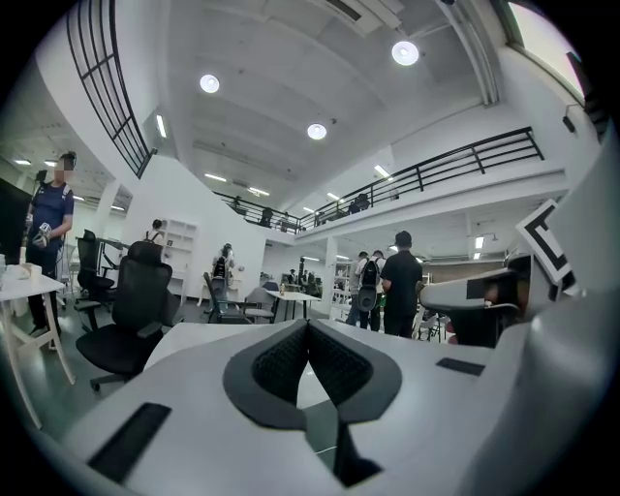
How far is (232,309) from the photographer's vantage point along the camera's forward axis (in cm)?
293.4

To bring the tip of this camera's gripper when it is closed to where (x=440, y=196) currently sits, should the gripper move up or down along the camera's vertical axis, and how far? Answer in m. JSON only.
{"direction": "up", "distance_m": 0.893}

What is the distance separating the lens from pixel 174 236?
101.78 inches

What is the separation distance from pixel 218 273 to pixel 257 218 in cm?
298.5

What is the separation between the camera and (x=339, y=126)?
3.532m

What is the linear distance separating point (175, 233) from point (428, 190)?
16.402 ft

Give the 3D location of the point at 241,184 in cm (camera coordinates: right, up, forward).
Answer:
(-331.6, 329.3, 664.8)

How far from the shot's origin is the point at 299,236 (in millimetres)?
5290

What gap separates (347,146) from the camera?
3.905 metres

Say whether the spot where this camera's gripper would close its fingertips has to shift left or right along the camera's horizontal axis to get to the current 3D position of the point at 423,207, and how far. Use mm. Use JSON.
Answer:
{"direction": "right", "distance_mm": 1927}

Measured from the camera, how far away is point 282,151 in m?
4.790

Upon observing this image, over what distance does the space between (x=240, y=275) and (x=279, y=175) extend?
4.821 metres

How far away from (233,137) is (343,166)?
4001mm

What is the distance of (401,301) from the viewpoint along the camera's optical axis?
1.180 m

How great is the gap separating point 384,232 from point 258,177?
5902mm

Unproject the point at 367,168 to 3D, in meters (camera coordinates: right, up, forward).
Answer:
(2.020, 2.753, 4.339)

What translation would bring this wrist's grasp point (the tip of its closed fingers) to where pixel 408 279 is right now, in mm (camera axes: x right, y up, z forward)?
(930, -225, 1080)

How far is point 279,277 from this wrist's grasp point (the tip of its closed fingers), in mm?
5825

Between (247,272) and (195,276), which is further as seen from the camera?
(247,272)

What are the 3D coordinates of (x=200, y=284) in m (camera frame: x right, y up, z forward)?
(-2.437, -0.787, 2.836)

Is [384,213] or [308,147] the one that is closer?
[384,213]

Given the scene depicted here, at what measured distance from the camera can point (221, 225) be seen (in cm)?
319.9

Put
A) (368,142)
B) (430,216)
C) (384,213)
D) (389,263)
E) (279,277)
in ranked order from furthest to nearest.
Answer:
(279,277), (368,142), (384,213), (430,216), (389,263)

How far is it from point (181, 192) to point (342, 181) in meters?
5.178

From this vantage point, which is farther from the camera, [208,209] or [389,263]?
[208,209]

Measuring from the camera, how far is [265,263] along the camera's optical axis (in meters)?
5.485

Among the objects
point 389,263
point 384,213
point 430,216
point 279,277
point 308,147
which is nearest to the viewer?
point 389,263
